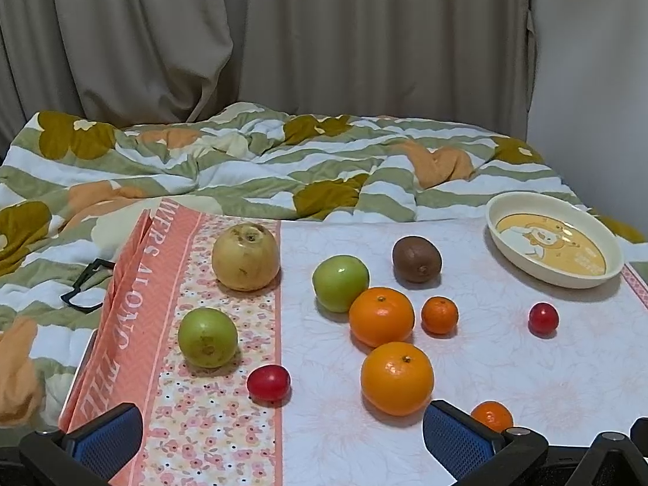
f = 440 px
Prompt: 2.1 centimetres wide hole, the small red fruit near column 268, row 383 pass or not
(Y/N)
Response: N

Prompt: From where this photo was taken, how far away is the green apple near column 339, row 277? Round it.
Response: It's roughly 40 centimetres from the lens.

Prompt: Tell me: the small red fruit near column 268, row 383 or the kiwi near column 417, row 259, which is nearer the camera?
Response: Should be the small red fruit.

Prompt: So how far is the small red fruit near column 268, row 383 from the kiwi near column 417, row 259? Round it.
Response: Straight line: 21 centimetres.

